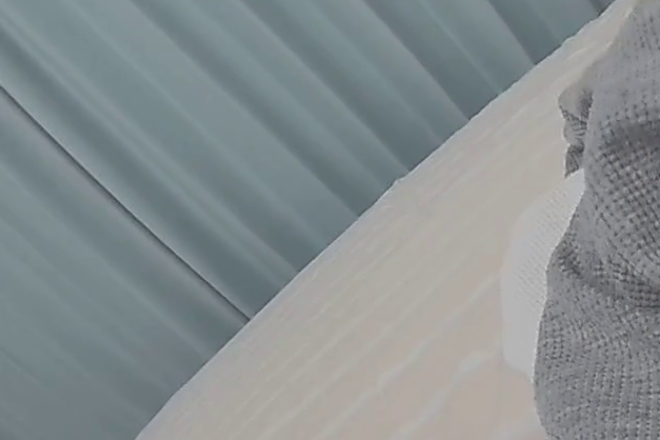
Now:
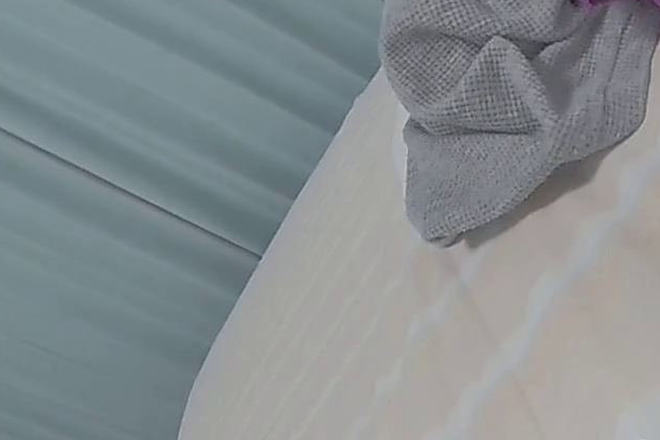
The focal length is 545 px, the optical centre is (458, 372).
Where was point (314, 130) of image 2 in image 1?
[338, 203]
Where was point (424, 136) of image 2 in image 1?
[599, 293]
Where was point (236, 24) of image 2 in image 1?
[290, 71]
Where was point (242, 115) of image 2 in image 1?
[269, 166]
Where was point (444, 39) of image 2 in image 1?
out of view
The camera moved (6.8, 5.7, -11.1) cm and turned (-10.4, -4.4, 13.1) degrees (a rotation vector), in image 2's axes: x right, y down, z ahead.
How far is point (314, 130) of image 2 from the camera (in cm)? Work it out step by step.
Same point in image 1: (338, 203)
Lens distortion: too large to triangulate
Estimated depth ≈ 135.6 cm
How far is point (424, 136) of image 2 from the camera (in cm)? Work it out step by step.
Same point in image 1: (599, 293)
Lens distortion: too large to triangulate
Estimated depth ≈ 27.7 cm
